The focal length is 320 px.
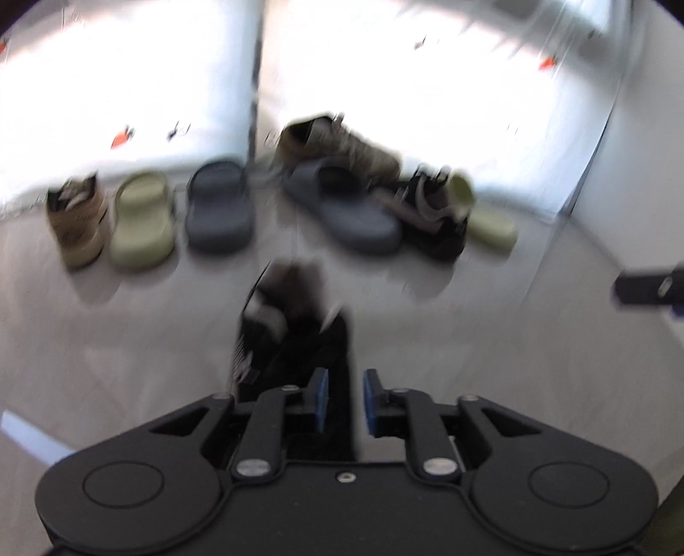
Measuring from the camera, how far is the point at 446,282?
16.44 inches

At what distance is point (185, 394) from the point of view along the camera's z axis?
243 mm

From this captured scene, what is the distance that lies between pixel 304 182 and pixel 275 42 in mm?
280

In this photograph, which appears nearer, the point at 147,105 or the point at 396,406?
the point at 396,406

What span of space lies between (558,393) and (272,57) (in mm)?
665

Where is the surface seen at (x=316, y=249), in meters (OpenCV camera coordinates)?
(-0.044, -0.066, 0.431)

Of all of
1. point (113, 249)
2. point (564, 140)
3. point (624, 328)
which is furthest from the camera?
point (564, 140)

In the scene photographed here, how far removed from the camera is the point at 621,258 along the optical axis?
1.961 ft

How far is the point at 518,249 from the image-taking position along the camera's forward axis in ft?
1.758

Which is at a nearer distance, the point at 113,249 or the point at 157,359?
the point at 157,359

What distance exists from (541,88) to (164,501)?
0.839 m

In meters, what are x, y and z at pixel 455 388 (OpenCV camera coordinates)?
(0.102, 0.087, 0.289)

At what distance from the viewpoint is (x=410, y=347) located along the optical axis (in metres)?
0.322

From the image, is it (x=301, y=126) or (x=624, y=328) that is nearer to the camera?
(x=624, y=328)

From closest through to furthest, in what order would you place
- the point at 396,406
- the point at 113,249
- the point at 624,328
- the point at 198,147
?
the point at 396,406 → the point at 113,249 → the point at 624,328 → the point at 198,147

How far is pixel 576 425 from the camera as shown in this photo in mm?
261

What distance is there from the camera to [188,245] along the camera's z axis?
1.323ft

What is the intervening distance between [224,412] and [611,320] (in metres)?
0.589

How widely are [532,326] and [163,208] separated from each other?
0.553m

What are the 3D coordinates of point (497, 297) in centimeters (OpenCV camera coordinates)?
(20.5, -0.1, 41.1)

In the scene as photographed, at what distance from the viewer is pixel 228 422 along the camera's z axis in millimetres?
85

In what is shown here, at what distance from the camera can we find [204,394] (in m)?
0.247

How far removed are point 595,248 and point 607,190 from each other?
17.2 centimetres
